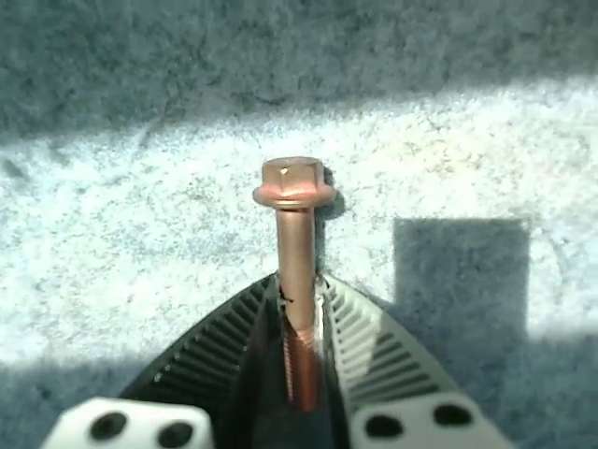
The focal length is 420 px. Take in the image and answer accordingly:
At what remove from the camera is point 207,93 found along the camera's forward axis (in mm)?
108

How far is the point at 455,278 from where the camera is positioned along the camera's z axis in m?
0.120

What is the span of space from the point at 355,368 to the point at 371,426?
0.060 feet

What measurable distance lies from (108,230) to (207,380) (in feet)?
0.176

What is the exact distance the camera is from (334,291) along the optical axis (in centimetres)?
11.2

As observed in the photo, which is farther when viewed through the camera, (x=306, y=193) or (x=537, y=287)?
(x=537, y=287)

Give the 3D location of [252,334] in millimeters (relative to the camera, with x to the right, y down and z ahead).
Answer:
(-11, 26, 100)

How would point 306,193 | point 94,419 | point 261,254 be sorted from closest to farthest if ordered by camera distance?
point 94,419 < point 306,193 < point 261,254

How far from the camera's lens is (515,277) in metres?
0.119

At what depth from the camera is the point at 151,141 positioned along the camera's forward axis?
0.111 metres

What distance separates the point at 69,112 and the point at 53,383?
0.262ft

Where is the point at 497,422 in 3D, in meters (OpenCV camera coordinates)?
(0.061, 0.061, 0.130)

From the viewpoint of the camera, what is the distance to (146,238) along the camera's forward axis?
0.117m

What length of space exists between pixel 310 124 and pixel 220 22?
0.033 meters

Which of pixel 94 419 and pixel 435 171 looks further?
pixel 435 171

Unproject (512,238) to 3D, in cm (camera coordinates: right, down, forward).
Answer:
(5.9, 0.4, 11.7)

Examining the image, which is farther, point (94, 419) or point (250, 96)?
point (250, 96)

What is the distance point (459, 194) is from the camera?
0.114 m

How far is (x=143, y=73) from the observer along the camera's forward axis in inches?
4.21

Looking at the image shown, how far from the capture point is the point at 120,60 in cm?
10.6

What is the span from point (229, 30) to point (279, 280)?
6.4 centimetres

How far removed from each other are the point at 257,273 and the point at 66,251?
0.174 feet

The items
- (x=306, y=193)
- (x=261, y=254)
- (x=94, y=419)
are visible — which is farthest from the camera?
(x=261, y=254)
